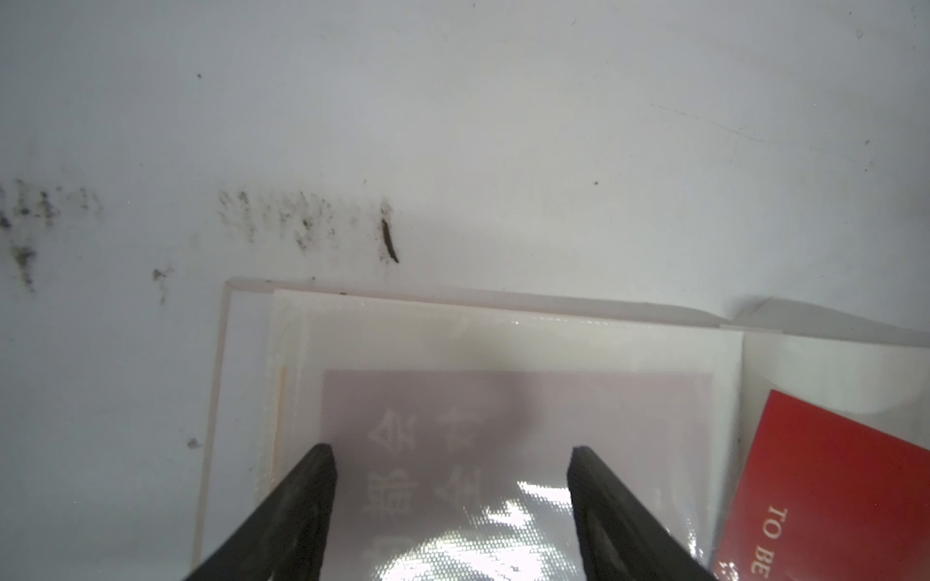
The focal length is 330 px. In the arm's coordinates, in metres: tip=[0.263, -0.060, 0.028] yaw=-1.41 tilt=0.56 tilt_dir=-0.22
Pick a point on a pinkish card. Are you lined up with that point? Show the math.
Pinkish card: pixel (514, 427)
Going straight down, the gripper lands at: (450, 444)
Offset right in the image ≈ 0.023 m
Offset up in the image ≈ 0.003 m
Image right, in the arm's axes = (cos(yaw), sin(yaw)) = (cos(-1.41), sin(-1.41)) = (0.160, -0.987)
Image up, in the arm's axes = (-sin(yaw), cos(yaw)) = (0.987, 0.160)
Move = offset right * image right + offset up * image up = 0.023 * (0.160, -0.987) + 0.003 * (0.987, 0.160) = (0.007, -0.022) m
Goal = tip + move = (0.263, -0.060) + (0.007, -0.022) = (0.270, -0.082) m
Length of the move = sqrt(0.007^2 + (-0.022)^2) = 0.023 m
Lined up (within 0.02 m)? 0.023 >= 0.02, so no
